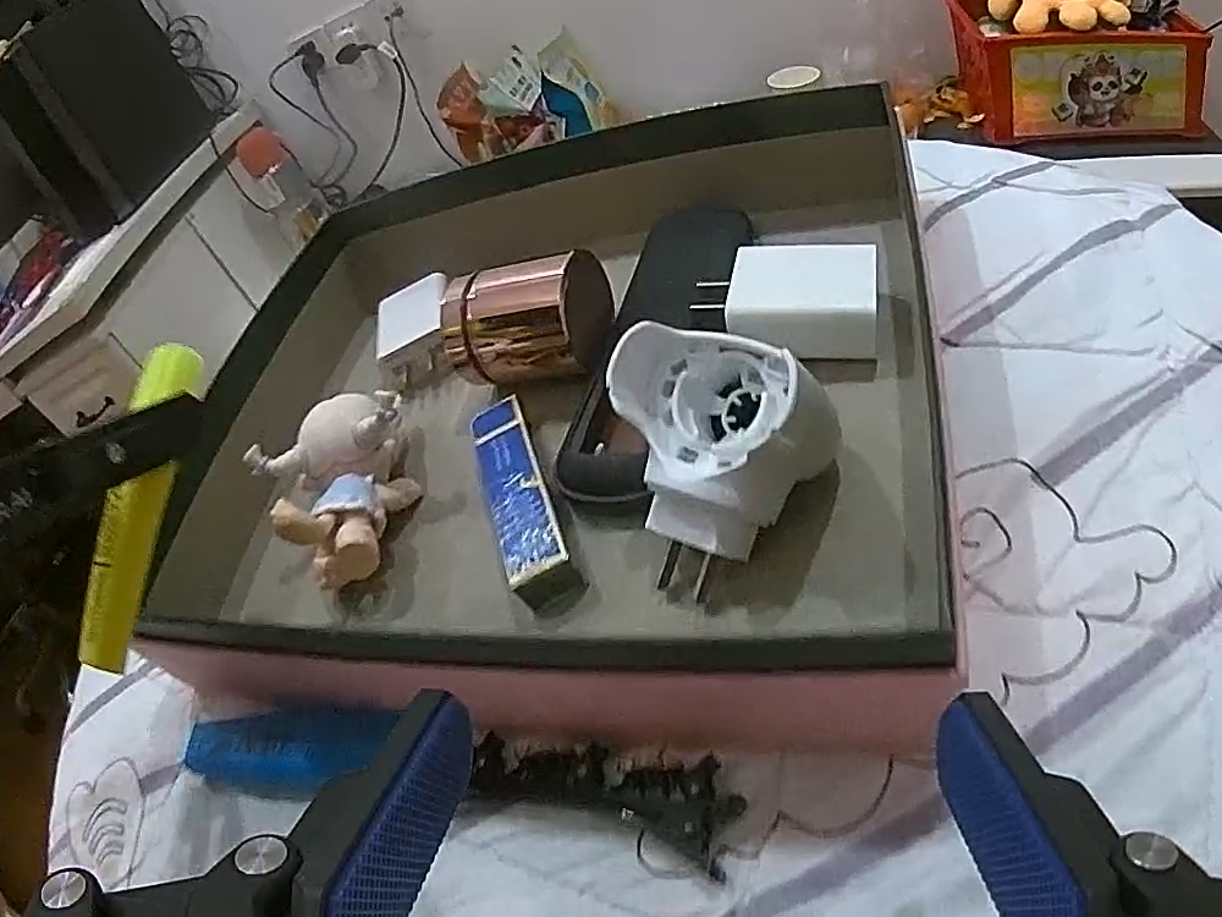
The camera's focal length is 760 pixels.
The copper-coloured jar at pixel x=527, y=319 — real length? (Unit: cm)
6.4 cm
